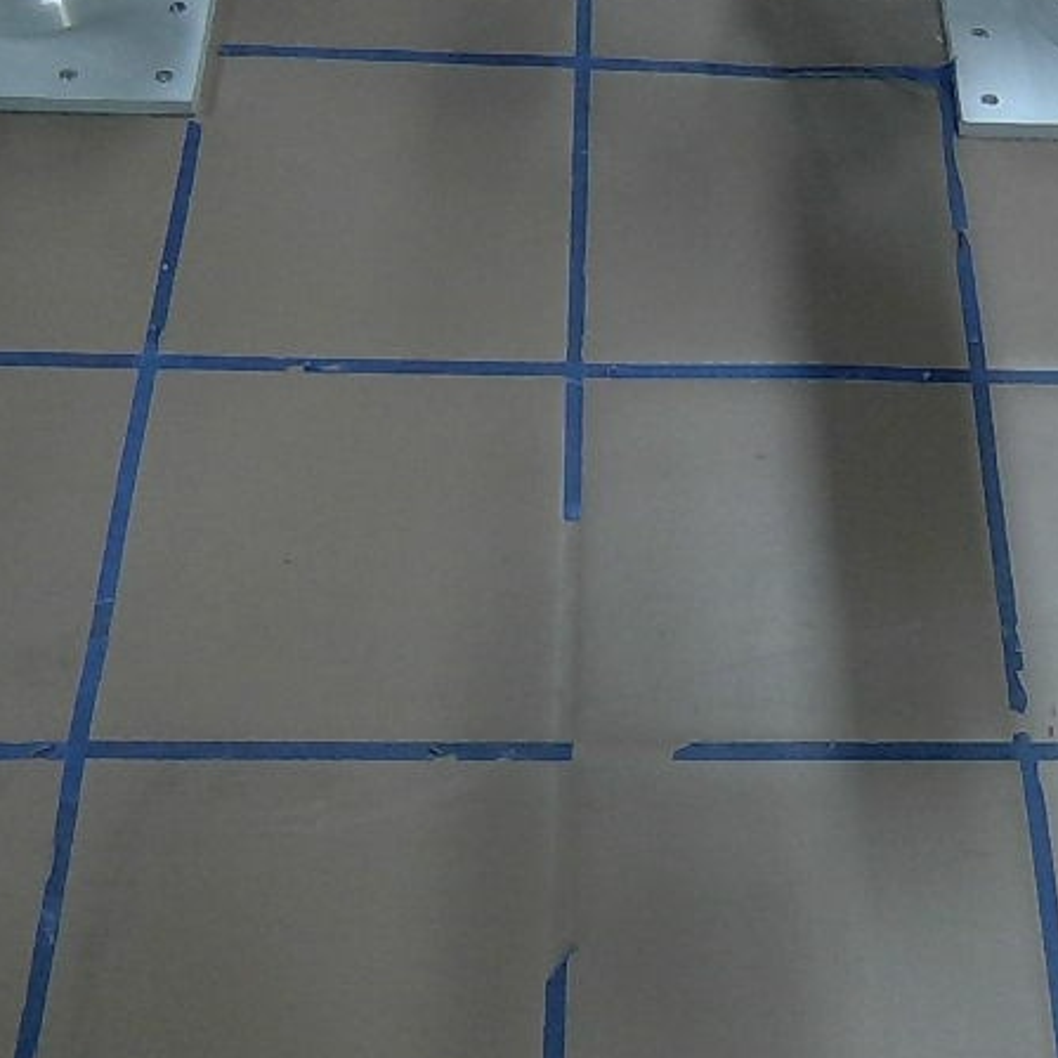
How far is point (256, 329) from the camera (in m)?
0.978
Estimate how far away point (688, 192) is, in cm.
104.1
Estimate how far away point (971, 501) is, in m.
0.942
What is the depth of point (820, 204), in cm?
104.1
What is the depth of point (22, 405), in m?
0.942
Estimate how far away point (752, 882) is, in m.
0.823
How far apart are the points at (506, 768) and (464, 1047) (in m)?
0.139
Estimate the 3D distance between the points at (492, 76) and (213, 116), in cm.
18.0
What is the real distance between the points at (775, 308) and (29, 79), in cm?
49.7
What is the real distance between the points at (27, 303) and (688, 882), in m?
0.527
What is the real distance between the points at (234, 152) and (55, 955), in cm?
50.6
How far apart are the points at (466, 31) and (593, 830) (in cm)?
56.1
